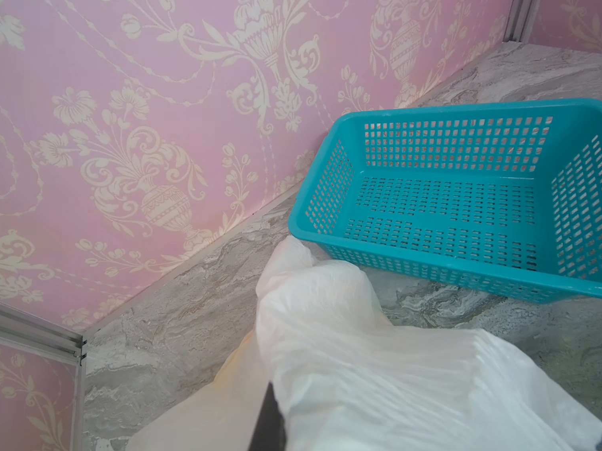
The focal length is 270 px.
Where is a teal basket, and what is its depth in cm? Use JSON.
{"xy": [496, 199], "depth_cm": 42.5}
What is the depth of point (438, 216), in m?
0.435
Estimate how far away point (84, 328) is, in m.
0.568
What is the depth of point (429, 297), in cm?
36.6
